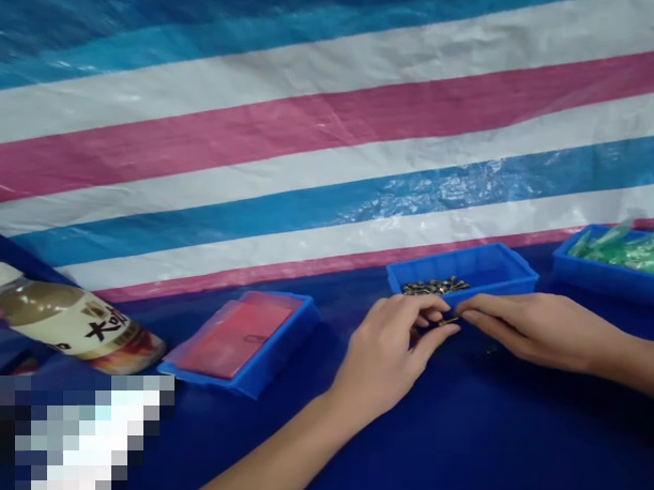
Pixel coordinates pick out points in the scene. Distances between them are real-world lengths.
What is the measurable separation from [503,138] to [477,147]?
0.034 m

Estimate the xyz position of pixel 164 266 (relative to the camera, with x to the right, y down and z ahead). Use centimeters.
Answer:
(-23.7, 5.0, 57.3)

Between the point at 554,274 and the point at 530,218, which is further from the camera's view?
the point at 530,218

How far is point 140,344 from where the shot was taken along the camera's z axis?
1.370 feet

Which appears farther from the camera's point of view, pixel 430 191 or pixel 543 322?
pixel 430 191

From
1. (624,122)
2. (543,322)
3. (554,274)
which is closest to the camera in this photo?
(543,322)

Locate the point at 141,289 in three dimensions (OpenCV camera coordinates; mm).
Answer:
(-281, 99, 592)

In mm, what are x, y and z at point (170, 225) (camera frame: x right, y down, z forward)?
(-213, -27, 549)

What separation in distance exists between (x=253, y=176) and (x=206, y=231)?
131 mm

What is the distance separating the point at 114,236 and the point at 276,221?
0.224 meters

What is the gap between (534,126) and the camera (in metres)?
0.411

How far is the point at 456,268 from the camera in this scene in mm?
395

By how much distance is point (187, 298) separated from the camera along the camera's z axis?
0.600m

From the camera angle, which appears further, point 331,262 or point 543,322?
point 331,262

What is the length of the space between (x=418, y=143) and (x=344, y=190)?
0.418 ft

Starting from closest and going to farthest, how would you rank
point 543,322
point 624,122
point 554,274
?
point 543,322, point 554,274, point 624,122

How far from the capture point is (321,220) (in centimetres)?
52.7

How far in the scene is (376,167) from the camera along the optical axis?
1.575 feet

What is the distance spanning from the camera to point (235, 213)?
0.534m

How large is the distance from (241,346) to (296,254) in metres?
0.240

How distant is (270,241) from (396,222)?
0.632ft

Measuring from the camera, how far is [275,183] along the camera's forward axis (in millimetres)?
508

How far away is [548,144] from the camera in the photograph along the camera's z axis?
1.363ft
